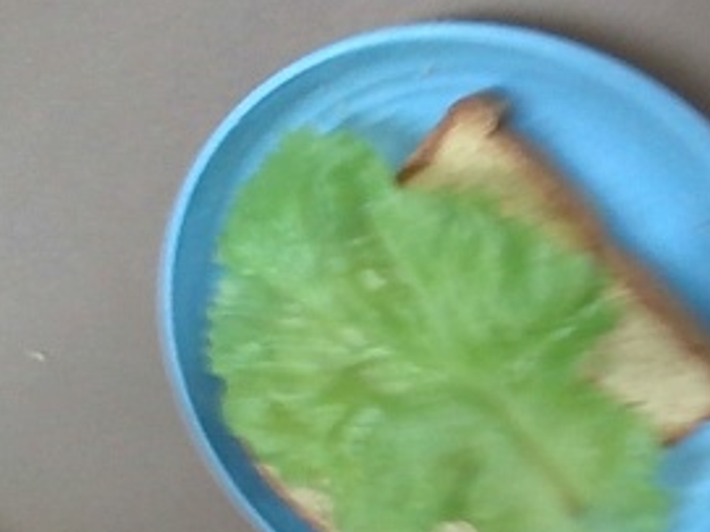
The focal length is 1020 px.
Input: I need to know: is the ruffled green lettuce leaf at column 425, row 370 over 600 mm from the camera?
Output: no
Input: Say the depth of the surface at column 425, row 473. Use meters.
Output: 0.267 m
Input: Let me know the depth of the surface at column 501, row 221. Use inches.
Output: 10.1 in
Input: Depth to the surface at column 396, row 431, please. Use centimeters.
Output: 27.6 cm
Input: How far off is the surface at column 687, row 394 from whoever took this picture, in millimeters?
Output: 258 mm
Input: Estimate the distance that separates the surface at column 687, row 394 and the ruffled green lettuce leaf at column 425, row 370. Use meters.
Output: 0.070 m
